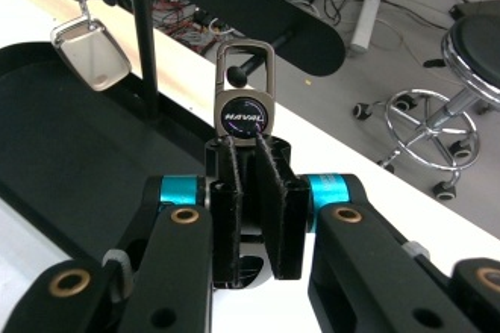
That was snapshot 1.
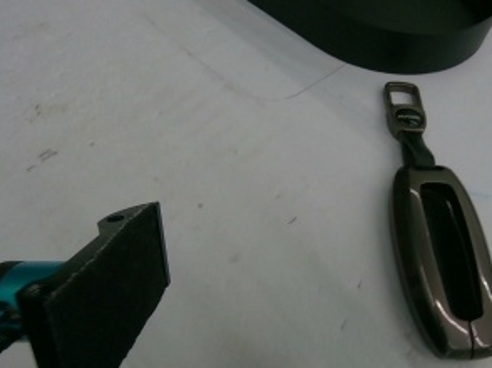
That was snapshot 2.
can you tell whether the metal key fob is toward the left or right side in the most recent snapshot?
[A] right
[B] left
A
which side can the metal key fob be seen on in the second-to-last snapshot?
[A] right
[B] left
B
